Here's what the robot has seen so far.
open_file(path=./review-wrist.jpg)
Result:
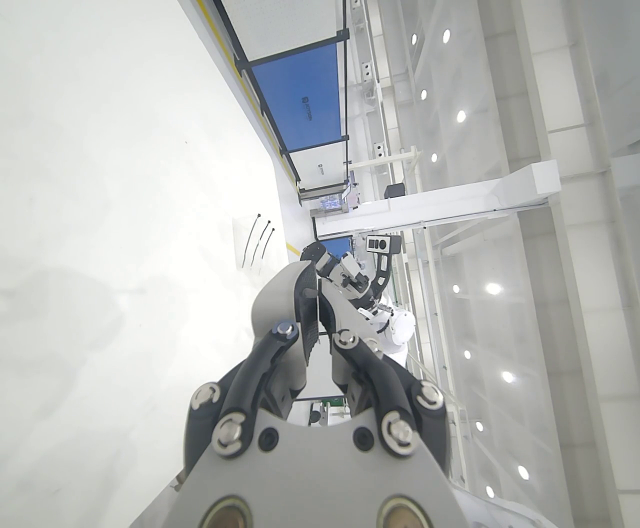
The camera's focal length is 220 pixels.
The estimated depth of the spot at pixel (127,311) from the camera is 181mm.
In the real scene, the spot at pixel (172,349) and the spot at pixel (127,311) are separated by 63mm, point to point.
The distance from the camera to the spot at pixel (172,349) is 222mm.
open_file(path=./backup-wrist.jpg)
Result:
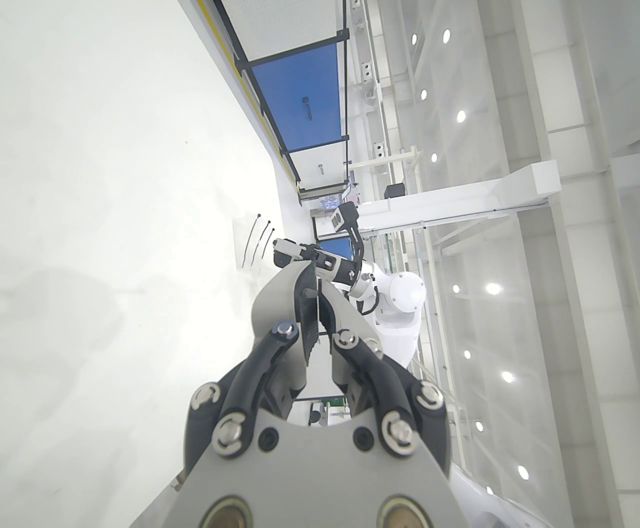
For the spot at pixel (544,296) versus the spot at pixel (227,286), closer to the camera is the spot at pixel (227,286).
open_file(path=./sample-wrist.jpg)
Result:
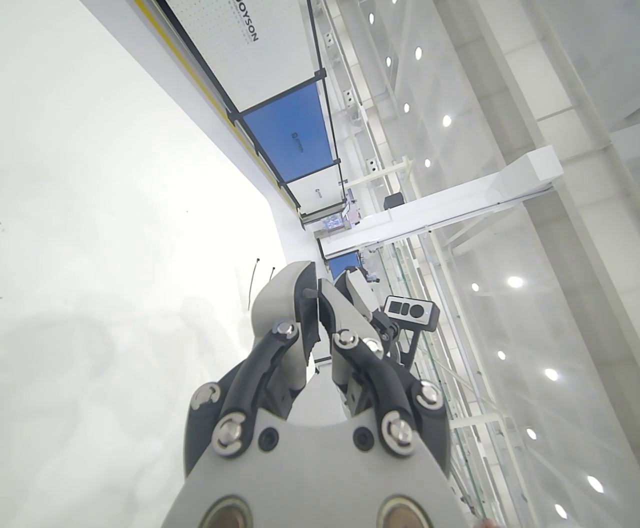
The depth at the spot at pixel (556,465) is 3084mm.
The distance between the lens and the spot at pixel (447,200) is 3024mm.
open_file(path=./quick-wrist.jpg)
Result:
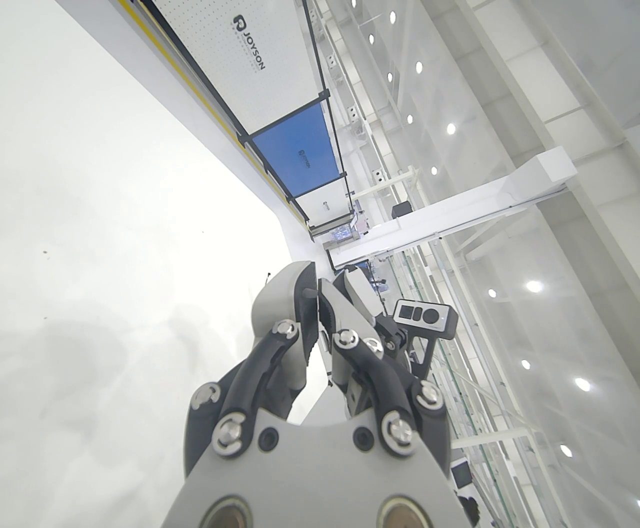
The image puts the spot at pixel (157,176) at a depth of 286mm.
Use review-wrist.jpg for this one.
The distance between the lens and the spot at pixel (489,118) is 2993mm.
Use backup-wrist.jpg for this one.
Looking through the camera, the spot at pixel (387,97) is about 4043mm away.
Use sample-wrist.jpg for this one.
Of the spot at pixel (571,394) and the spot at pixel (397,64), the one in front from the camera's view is the spot at pixel (571,394).
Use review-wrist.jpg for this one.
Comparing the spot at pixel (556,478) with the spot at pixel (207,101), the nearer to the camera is the spot at pixel (207,101).
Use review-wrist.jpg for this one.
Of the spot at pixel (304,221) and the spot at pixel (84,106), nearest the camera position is the spot at pixel (84,106).
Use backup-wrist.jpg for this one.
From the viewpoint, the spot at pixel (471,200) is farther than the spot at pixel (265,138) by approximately 1033mm.
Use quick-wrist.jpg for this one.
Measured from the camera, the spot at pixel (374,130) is 4332mm away.
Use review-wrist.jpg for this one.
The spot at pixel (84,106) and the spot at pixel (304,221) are 3216mm apart.
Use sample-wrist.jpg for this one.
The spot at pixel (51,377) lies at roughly 144mm from the camera.
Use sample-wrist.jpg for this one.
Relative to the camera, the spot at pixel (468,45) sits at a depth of 2933mm.
